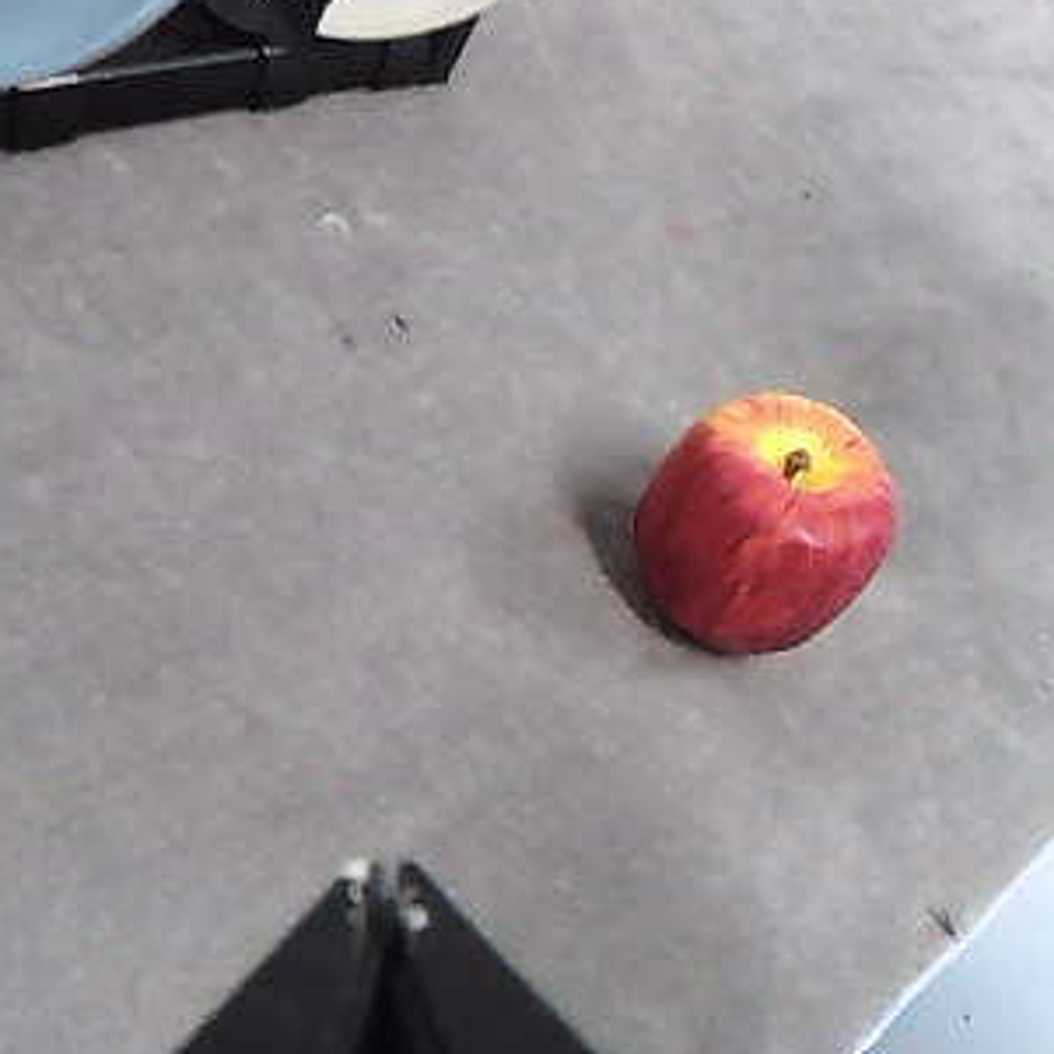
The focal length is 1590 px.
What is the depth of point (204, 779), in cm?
38.4
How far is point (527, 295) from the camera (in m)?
0.55
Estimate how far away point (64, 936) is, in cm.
34.6
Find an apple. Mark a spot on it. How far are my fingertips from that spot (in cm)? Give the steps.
Where the fingertips would meet: pixel (381, 919), depth ≈ 13.3 cm
Apple: pixel (765, 516), depth ≈ 43.3 cm
Forward = object depth − fingertip depth = 43.3 − 13.3 = 30.0 cm
Right of the fingertips ≈ 10.4 cm
Down from the fingertips ≈ -4.9 cm
Straight-line distance = √(forward² + right² + down²) = √(30.0² + 10.4² + (-4.9)²) = 32.1 cm
